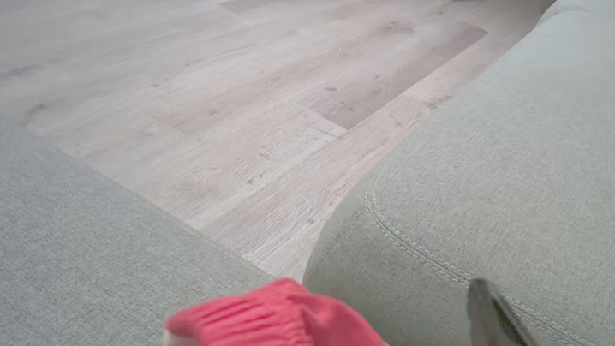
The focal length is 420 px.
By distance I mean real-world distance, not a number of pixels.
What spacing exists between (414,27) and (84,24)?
1115 mm

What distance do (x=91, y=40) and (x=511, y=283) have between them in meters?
1.265

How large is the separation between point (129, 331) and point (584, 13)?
1.208m

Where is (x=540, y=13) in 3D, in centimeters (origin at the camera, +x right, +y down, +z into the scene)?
(125.2, -86.7, 231.2)

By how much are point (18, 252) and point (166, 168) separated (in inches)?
26.30

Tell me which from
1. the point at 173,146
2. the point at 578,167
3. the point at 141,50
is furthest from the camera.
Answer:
the point at 141,50

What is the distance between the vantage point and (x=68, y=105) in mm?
1033

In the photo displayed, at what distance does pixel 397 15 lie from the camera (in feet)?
6.001

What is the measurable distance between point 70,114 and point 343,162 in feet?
1.912

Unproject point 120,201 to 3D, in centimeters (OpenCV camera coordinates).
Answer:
(-12.3, 2.1, 30.4)

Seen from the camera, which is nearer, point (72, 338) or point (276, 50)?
point (72, 338)

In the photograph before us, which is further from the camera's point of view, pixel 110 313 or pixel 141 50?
pixel 141 50

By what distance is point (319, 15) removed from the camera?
1679 millimetres

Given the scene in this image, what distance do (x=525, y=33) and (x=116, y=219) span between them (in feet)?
7.034

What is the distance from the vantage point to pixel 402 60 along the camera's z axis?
59.03 inches

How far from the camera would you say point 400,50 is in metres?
1.556

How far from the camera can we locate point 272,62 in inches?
52.55

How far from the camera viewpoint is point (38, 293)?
23.1 cm

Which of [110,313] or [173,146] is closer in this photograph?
[110,313]

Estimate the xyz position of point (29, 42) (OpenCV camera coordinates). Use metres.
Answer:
(-0.678, -0.311, 1.225)

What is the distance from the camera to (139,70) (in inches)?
46.77

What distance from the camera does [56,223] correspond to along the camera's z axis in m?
0.276

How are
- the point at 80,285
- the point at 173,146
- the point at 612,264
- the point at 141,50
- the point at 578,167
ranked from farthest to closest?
the point at 141,50, the point at 173,146, the point at 578,167, the point at 612,264, the point at 80,285
